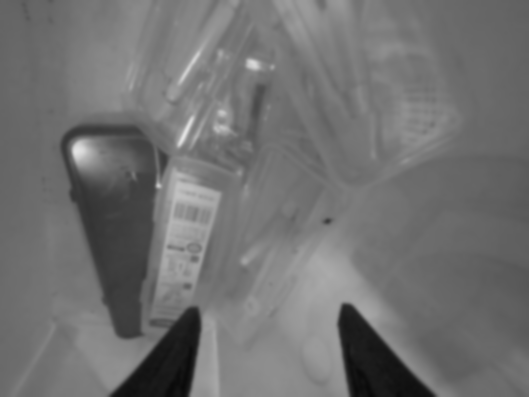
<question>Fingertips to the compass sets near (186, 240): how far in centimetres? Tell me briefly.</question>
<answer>roughly 6.1 centimetres</answer>
